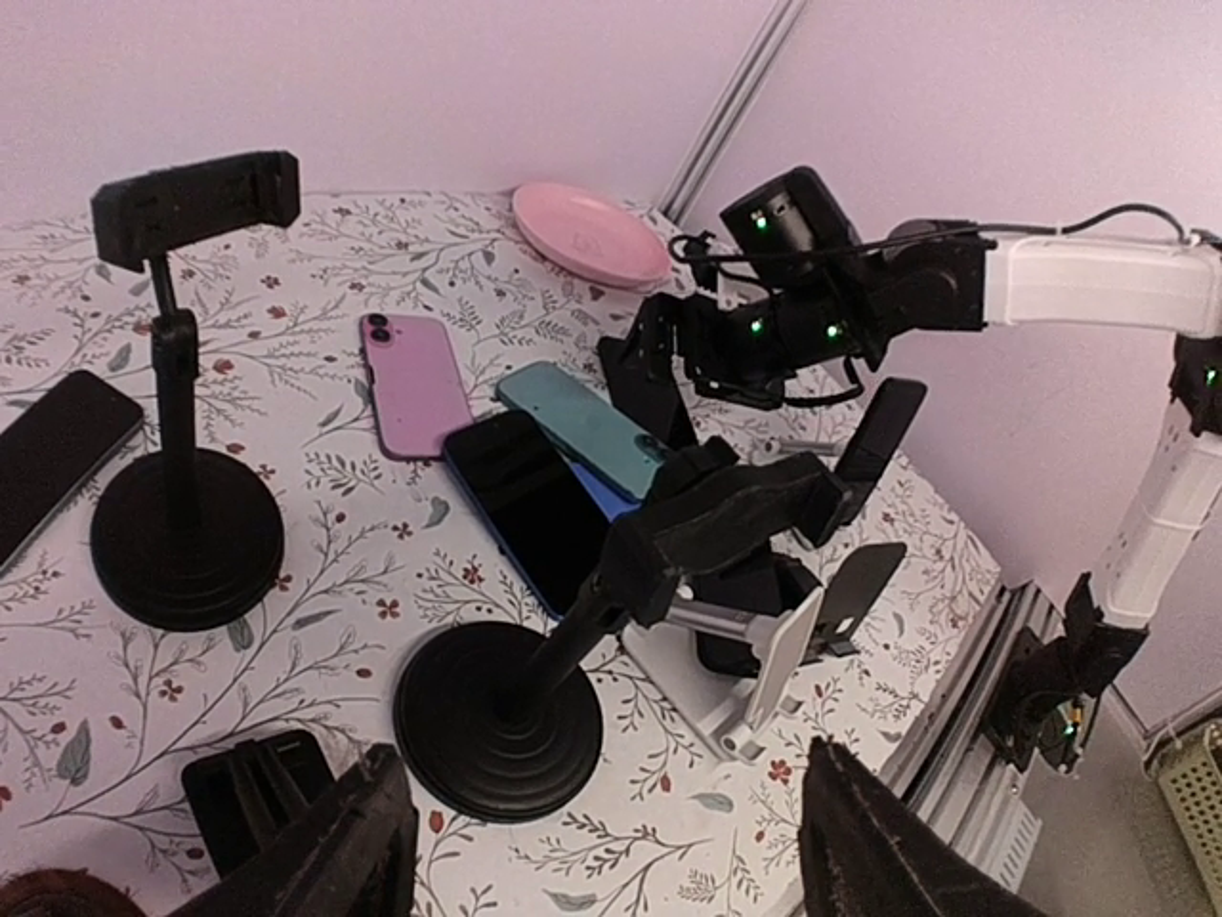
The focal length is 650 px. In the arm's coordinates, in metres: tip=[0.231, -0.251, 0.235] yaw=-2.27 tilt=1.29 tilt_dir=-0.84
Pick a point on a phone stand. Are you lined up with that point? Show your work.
Phone stand: pixel (188, 530)
Going straight down, the gripper lands at: (384, 897)
Gap right in the image ≈ -0.141 m
Gap up in the image ≈ 0.149 m
Image right, in the arm's axes = (cos(yaw), sin(yaw)) = (cos(-2.27), sin(-2.27)) = (-0.644, -0.765)
Image up, in the arm's axes = (-sin(yaw), cos(yaw)) = (0.765, -0.644)
Move = gap right × image right + gap up × image up = -0.141 × (-0.644, -0.765) + 0.149 × (0.765, -0.644) = (0.205, 0.012) m
Target = tip + move = (0.231, -0.251) + (0.205, 0.012) = (0.436, -0.239) m
Distance to move = √(0.205² + 0.012²) = 0.205 m
Lined up (within 0.02 m)? 0.205 ≥ 0.02, so no
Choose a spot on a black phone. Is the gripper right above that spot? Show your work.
Black phone: pixel (531, 501)
Going straight down, the gripper lands at: (384, 897)
Gap right in the image ≈ 0.046 m
Gap up in the image ≈ 0.247 m
Image right, in the arm's axes = (cos(yaw), sin(yaw)) = (cos(-2.27), sin(-2.27)) = (-0.644, -0.765)
Image up, in the arm's axes = (-sin(yaw), cos(yaw)) = (0.765, -0.644)
Move = gap right × image right + gap up × image up = 0.046 × (-0.644, -0.765) + 0.247 × (0.765, -0.644) = (0.159, -0.194) m
Target = tip + move = (0.231, -0.251) + (0.159, -0.194) = (0.390, -0.445) m
Distance to move = √(0.159² + (-0.194)²) = 0.251 m
Lined up (within 0.02 m)? 0.251 ≥ 0.02, so no
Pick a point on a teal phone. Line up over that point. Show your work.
Teal phone: pixel (579, 421)
Going straight down, the gripper lands at: (384, 897)
Gap right in the image ≈ 0.077 m
Gap up in the image ≈ 0.343 m
Image right, in the arm's axes = (cos(yaw), sin(yaw)) = (cos(-2.27), sin(-2.27)) = (-0.644, -0.765)
Image up, in the arm's axes = (-sin(yaw), cos(yaw)) = (0.765, -0.644)
Move = gap right × image right + gap up × image up = 0.077 × (-0.644, -0.765) + 0.343 × (0.765, -0.644) = (0.213, -0.280) m
Target = tip + move = (0.231, -0.251) + (0.213, -0.280) = (0.444, -0.531) m
Distance to move = √(0.213² + (-0.280)²) = 0.352 m
Lined up before moving (within 0.02 m)? 0.352 ≥ 0.02, so no
